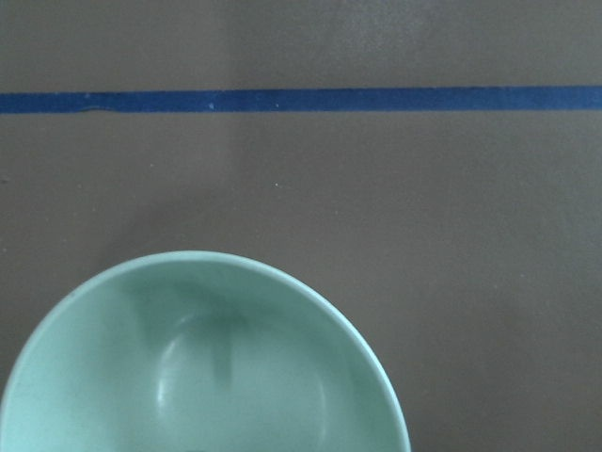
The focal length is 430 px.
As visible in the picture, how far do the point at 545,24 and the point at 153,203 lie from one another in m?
0.184

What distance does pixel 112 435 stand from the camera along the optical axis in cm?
17.3

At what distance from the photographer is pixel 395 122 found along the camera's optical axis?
186mm

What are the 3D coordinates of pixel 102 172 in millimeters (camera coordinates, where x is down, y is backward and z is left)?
(-24, -201, 92)

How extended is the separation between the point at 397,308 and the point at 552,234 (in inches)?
2.74

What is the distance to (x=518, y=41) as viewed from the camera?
181 millimetres

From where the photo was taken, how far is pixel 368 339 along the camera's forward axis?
185 mm

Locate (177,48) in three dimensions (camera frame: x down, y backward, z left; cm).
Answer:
(-8.0, -19.8, 5.7)

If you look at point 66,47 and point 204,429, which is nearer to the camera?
point 204,429

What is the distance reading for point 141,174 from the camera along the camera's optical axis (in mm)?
199

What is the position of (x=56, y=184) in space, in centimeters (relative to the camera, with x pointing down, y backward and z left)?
(-1.9, -20.4, 11.5)

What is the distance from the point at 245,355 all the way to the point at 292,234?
55 millimetres

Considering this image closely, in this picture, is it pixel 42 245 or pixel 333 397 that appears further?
pixel 42 245

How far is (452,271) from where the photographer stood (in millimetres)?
181

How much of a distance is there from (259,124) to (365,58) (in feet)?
0.177

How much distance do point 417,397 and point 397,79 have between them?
13.5 centimetres

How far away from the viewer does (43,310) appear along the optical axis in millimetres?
203

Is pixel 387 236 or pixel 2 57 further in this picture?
pixel 2 57

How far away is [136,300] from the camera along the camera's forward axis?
0.543 ft

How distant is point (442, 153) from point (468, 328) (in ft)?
0.240

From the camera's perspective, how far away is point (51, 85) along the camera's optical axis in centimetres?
20.5
